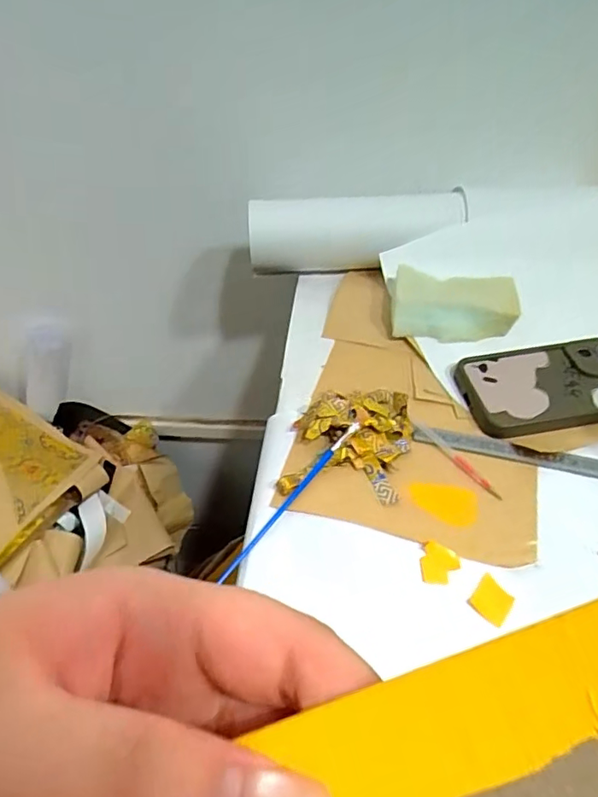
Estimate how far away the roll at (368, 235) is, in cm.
55.0
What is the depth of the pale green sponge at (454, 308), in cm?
48.3
